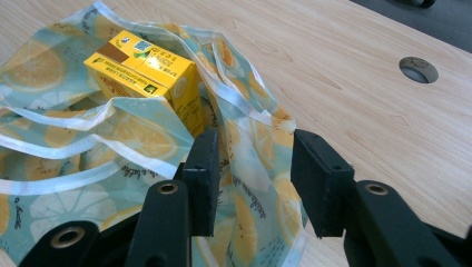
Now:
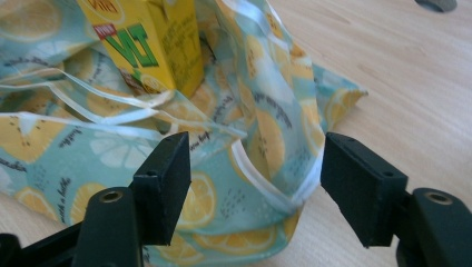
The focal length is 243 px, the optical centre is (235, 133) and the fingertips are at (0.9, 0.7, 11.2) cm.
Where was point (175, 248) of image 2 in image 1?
out of view
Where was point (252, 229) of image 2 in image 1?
out of view
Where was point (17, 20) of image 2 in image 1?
[25, 72]
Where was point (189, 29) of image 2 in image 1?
[193, 107]
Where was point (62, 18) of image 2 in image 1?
[68, 70]
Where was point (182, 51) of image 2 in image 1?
[185, 125]
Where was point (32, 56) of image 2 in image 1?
[37, 105]
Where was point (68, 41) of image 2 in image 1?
[71, 91]
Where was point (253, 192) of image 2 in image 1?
out of view
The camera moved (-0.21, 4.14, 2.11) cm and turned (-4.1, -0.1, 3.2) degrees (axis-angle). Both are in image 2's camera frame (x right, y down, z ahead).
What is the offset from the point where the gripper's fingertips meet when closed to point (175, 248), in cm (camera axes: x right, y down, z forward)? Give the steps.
Same point in image 1: out of view, so can't triangulate
Estimated depth ≈ 14.4 cm
Right of the camera = (x - centre x) * depth / focal length = (175 - 235) * 14.4 / 243 = -3.6 cm
Down from the camera = (y - centre y) * depth / focal length = (248 - 133) * 14.4 / 243 = 6.8 cm
From the fingertips = (right, down, depth) - fingertips = (-3.6, 6.8, 14.4) - (0.9, 0.7, 11.2) = (-4.5, 6.1, 3.2) cm
Between the fingers? no
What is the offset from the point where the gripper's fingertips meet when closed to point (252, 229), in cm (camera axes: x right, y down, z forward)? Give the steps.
Same point in image 1: out of view, so can't triangulate
Estimated depth ≈ 14.2 cm
Right of the camera = (x - centre x) * depth / focal length = (252 - 235) * 14.2 / 243 = 1.0 cm
Down from the camera = (y - centre y) * depth / focal length = (229 - 133) * 14.2 / 243 = 5.6 cm
From the fingertips = (right, down, depth) - fingertips = (1.0, 5.6, 14.2) - (0.9, 0.7, 11.2) = (0.1, 4.9, 3.0) cm
Between the fingers? no
